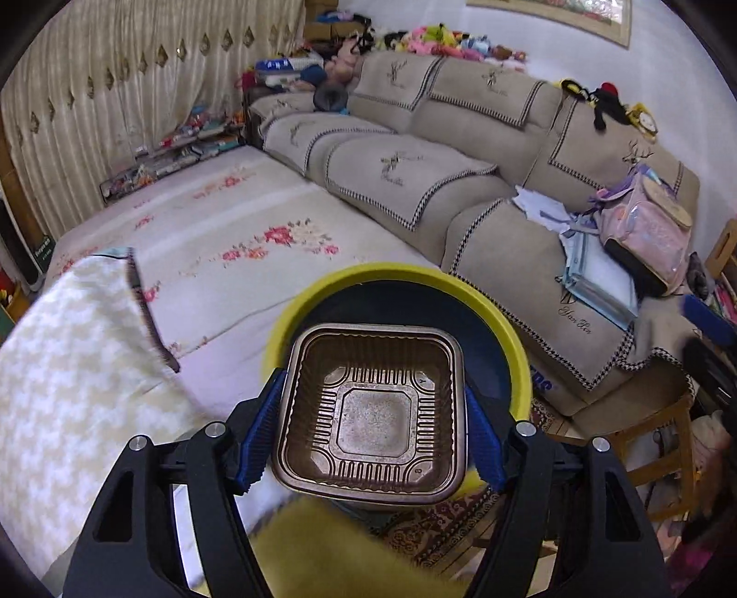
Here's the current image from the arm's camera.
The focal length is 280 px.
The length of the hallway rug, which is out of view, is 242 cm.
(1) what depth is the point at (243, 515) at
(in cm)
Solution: 10.4 centimetres
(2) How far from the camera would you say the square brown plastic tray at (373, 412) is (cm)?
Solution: 10.8 centimetres
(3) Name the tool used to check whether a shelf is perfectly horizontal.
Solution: A spirit level
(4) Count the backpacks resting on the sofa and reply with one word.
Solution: One
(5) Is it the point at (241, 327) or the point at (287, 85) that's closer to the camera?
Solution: the point at (241, 327)
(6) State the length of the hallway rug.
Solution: 242 cm
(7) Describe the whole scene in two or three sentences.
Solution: A black gripper with blue pads holds a square brown plastic tray in front of a round, yellow-rimmed object with a dark inside. Behind it is a room with a long beige sofa, a flat surface covered in pale floral fabric, and cream curtains. Plush toys line the top of the sofa, and a backpack and papers lie on its seat.
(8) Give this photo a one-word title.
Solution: Lounge
